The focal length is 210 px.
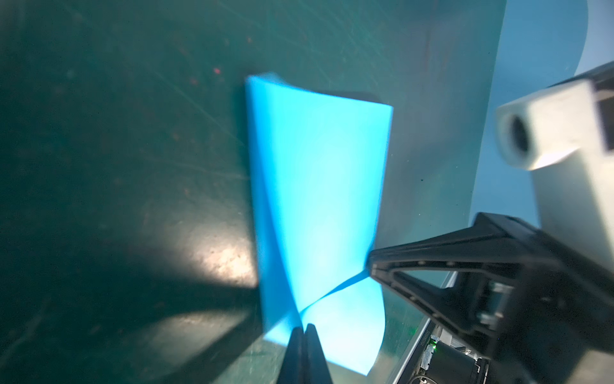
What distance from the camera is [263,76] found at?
0.075 meters

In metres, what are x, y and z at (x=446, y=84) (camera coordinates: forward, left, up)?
(0.206, -0.137, 0.105)

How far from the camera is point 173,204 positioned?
6.4 cm

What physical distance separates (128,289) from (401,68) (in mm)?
174

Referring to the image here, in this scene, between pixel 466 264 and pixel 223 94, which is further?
pixel 466 264

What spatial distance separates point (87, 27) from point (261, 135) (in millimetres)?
47

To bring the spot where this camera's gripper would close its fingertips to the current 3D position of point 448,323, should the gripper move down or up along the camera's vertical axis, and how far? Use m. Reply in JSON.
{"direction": "down", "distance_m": 0.023}

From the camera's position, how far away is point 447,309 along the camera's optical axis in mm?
137

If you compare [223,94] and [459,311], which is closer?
[223,94]

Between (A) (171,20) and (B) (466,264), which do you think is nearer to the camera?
(A) (171,20)

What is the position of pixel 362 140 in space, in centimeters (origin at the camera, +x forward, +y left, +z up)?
(12.1, -3.3, 3.2)

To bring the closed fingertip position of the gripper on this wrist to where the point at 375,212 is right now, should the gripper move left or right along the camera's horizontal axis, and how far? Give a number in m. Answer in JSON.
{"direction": "right", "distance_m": 0.051}

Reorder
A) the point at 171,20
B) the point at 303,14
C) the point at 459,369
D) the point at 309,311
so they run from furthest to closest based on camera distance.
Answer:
the point at 459,369, the point at 309,311, the point at 303,14, the point at 171,20

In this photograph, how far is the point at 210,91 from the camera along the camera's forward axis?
65 mm

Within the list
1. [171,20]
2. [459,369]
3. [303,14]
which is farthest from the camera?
[459,369]

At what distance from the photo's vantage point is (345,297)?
143 mm

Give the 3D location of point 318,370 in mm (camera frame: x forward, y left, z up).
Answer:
(66, -4, -49)

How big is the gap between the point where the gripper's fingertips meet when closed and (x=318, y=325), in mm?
35

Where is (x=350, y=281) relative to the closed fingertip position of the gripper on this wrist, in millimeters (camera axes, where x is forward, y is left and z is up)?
(50, -31, 1)

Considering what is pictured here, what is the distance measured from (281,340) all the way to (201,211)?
0.075 meters

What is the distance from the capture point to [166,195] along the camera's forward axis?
0.063 meters

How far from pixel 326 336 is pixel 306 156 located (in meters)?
0.104

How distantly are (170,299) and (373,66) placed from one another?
13.7 cm

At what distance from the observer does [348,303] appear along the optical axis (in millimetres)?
147

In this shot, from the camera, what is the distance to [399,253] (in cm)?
14.4

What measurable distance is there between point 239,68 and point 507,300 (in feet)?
0.534

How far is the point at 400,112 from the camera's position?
5.87 inches
